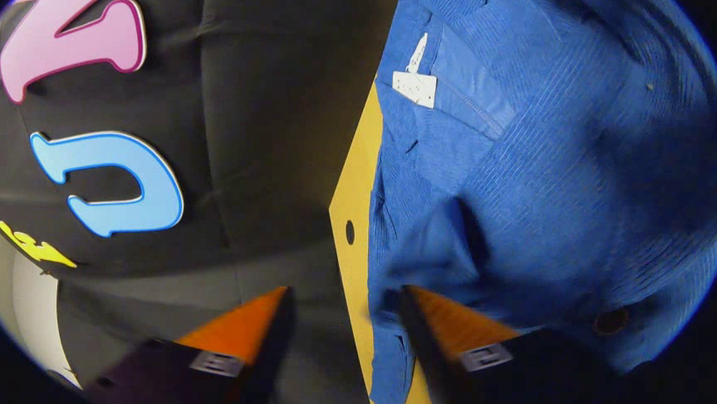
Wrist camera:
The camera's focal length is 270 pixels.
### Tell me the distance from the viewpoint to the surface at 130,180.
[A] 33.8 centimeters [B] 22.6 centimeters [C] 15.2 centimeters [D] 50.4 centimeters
A

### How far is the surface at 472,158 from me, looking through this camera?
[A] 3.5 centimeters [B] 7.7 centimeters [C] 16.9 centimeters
C

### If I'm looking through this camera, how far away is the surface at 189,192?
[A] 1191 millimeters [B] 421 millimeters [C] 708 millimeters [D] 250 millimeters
B

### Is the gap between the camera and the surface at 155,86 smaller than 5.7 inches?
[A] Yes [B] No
B

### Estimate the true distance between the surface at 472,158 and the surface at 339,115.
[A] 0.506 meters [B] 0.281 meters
B

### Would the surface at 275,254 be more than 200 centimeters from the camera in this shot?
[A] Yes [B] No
B

